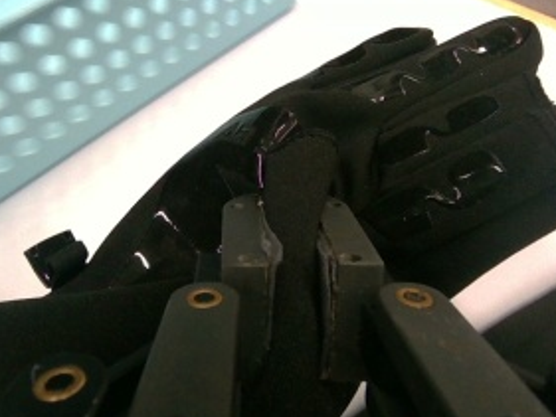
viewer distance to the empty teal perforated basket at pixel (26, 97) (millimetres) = 182
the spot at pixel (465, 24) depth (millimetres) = 275
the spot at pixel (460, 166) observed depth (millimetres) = 132
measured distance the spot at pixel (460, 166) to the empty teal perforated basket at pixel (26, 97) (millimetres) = 176
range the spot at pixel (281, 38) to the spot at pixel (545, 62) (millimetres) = 152
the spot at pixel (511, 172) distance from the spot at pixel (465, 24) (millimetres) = 184
